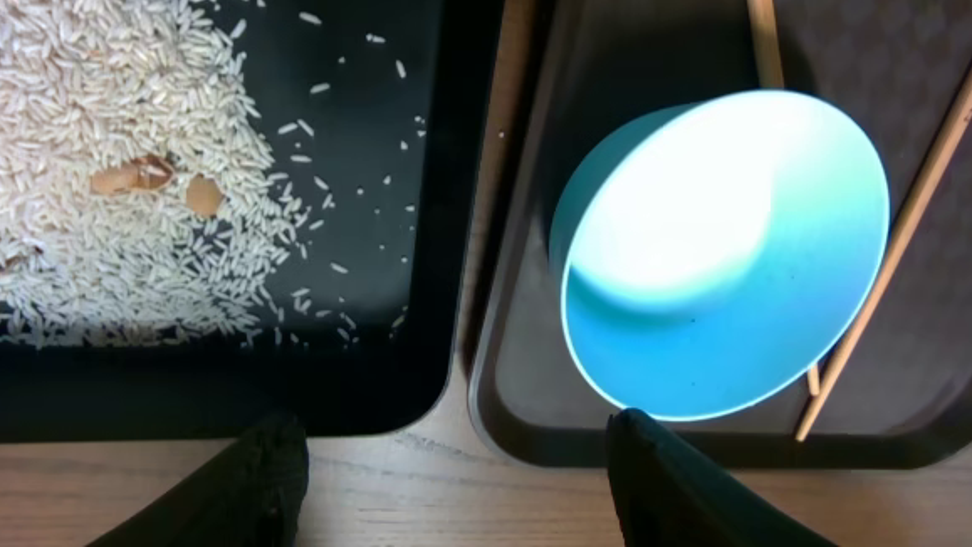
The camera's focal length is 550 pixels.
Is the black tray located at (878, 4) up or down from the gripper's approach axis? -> up
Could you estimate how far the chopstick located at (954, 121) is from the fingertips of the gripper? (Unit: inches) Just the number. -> 10.5
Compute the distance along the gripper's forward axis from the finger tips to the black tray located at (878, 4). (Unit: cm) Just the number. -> 15.8
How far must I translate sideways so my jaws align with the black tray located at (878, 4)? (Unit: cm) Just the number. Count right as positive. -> +16.5
